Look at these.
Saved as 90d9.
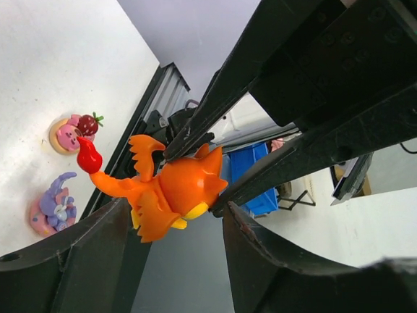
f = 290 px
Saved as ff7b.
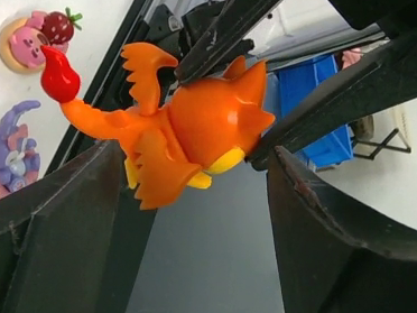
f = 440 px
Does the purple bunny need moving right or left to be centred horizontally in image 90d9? right
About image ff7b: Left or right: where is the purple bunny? left
